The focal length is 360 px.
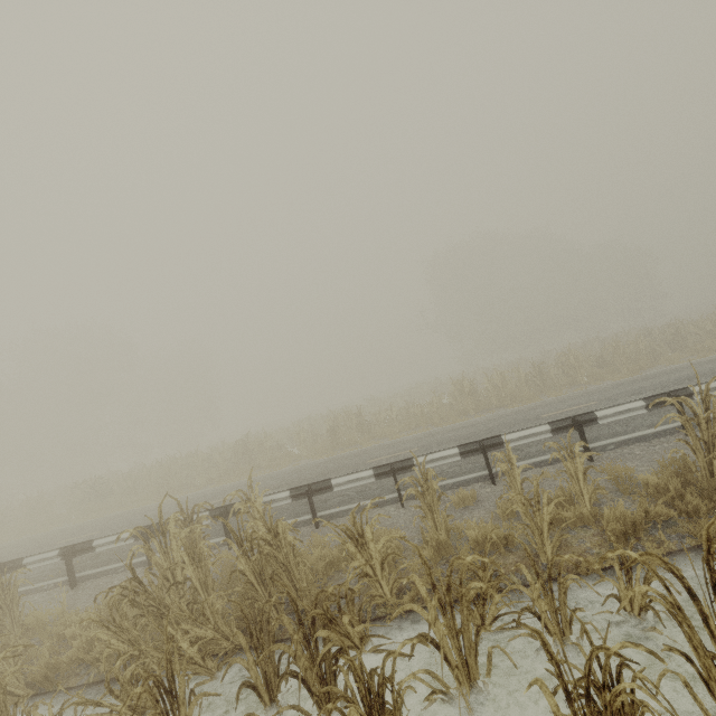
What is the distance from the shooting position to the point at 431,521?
18.5 ft

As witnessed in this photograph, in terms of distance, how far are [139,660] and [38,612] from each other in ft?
8.62

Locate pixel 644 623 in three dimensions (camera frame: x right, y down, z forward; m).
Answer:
(3.01, 2.79, 3.76)

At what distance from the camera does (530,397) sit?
16.5 metres

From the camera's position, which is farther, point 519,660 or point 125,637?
point 125,637

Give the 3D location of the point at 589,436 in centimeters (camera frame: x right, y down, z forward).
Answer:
(549, 187, 850)

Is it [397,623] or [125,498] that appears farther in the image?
[125,498]

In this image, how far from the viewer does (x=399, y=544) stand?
19.0ft

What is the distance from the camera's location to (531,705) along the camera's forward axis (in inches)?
144

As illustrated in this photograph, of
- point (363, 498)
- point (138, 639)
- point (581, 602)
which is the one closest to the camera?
point (581, 602)

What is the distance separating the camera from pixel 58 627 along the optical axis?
6.16 m

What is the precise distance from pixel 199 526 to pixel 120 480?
18716 mm

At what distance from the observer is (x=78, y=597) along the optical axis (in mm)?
7859

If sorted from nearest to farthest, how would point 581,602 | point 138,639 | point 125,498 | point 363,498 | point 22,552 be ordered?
point 581,602
point 138,639
point 363,498
point 22,552
point 125,498

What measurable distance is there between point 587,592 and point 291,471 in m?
11.5

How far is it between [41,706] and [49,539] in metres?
11.9

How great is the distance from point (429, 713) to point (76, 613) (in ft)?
22.1

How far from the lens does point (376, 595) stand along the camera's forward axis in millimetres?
4641

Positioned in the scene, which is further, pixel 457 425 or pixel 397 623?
pixel 457 425

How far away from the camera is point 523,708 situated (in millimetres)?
3660

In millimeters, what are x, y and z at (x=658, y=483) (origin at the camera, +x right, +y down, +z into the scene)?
(4441, 1861, 5293)
